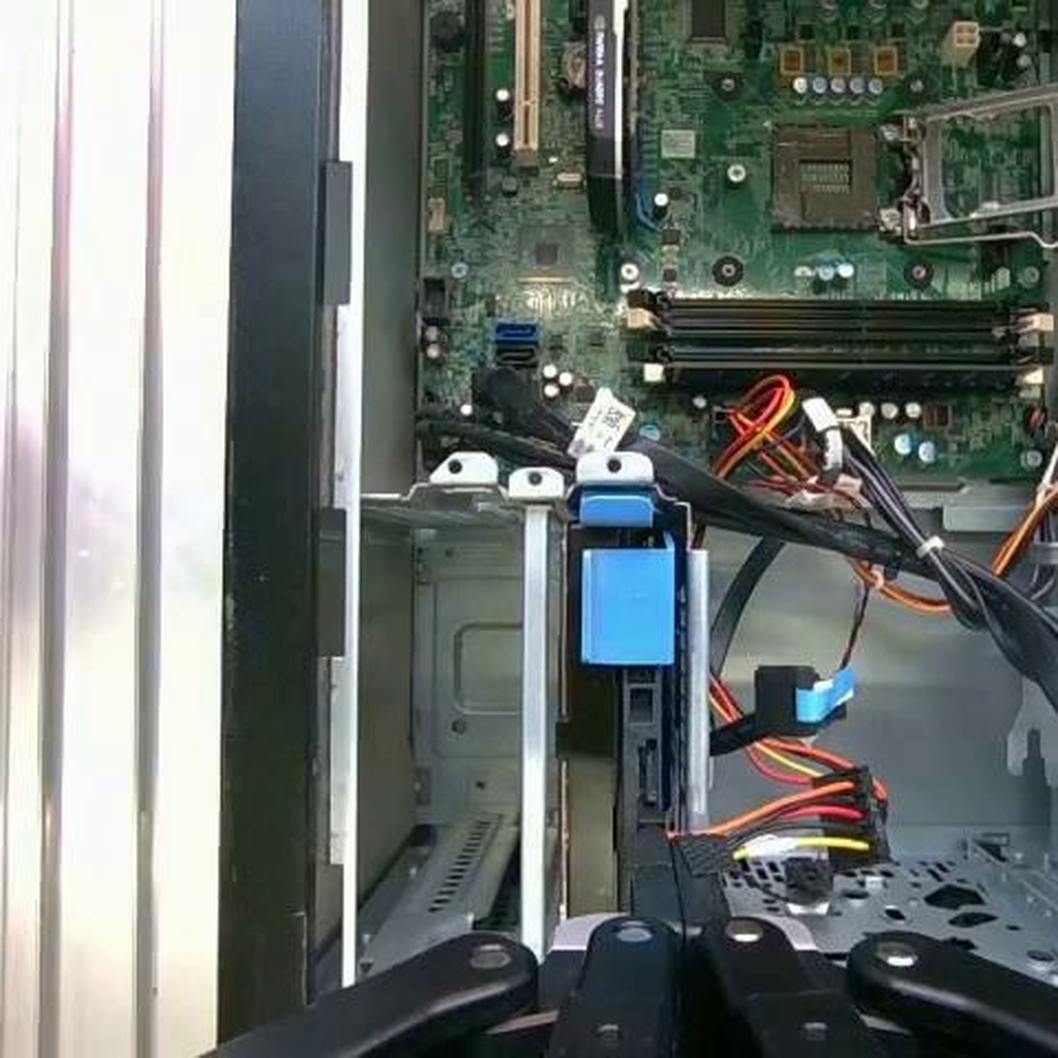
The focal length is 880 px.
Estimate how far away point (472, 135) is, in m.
0.33
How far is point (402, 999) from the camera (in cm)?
9.7
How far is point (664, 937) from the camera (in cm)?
11.4
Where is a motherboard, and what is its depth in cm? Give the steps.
Position in the image: (668, 181)
Edge pixels: (423, 234), (1036, 242)
Size in pixels = √((1036 − 423)² + (242 − 234)²) = 613 px
Real size ≈ 23.9 cm
Distance from the camera = focal length × real size / size in pixels = 880 × 23.9 / 613 = 34.3 cm
